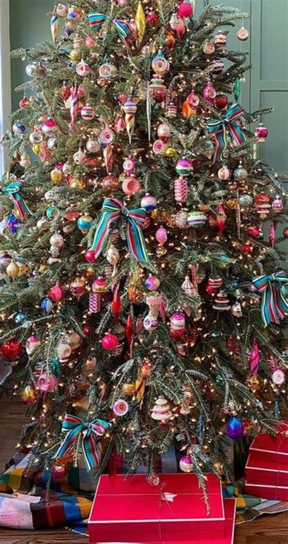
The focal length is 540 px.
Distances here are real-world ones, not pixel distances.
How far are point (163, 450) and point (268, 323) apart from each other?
0.50 metres

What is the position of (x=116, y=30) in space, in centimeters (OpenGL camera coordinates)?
(-8, 74, -165)

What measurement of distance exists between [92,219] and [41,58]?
660 millimetres

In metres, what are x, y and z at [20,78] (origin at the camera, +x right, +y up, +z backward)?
(-0.63, 0.98, -2.76)

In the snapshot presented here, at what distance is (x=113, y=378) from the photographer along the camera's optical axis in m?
1.65

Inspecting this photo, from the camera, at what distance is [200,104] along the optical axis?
1.75 metres

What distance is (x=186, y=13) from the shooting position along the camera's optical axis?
1668mm

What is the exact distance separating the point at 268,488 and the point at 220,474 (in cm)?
21

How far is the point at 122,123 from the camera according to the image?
64.8 inches

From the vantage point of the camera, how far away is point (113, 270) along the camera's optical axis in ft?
5.37

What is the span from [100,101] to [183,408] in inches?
38.3

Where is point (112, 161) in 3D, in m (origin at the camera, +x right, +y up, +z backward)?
(-0.10, 0.35, -1.73)

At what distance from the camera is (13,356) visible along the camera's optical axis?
1.77 metres

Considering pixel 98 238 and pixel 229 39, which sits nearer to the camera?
pixel 98 238

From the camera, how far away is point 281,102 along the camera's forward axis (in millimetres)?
2900

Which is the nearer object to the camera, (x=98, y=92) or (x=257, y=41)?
(x=98, y=92)

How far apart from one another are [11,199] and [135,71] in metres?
0.57

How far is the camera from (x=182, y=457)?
1.66 meters

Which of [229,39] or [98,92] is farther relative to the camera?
[229,39]

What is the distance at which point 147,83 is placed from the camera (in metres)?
1.63

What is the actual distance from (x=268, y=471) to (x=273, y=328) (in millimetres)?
468
